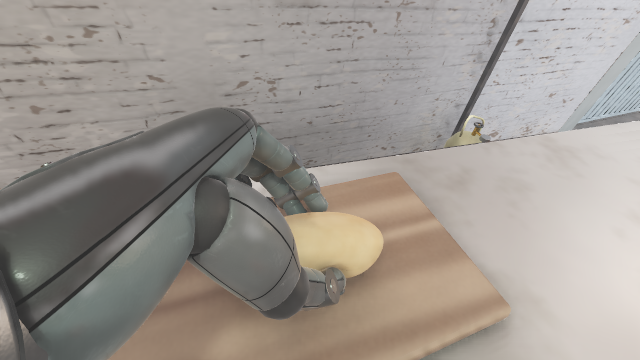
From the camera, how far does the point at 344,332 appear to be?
0.19 metres

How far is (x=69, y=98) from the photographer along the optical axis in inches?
48.60

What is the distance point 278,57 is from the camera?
1455 mm

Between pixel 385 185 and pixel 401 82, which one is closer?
pixel 385 185

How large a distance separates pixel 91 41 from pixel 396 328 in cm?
157.7

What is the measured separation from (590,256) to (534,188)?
4.07 inches

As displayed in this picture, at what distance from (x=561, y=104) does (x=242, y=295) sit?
3.98 m

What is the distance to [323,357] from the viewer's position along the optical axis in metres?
0.18

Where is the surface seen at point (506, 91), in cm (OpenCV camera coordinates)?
(171.7, -81.5, 239.0)

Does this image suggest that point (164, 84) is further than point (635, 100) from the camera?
No

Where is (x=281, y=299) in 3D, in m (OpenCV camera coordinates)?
(-0.016, 0.049, 0.106)

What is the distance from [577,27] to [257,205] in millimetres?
3252

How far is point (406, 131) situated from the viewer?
2249 mm

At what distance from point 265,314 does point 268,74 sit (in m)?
1.56

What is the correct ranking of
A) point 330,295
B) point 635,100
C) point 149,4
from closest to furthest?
1. point 330,295
2. point 149,4
3. point 635,100

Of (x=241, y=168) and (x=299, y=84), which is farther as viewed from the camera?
(x=299, y=84)

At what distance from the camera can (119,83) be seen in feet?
4.16

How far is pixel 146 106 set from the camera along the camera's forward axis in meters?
1.38

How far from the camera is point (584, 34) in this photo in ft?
7.37

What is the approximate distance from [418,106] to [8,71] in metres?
2.35

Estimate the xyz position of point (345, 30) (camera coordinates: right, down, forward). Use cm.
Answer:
(14.6, -85.8, 148.9)

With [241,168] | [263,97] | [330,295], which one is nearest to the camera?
[241,168]

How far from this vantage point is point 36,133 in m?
1.28
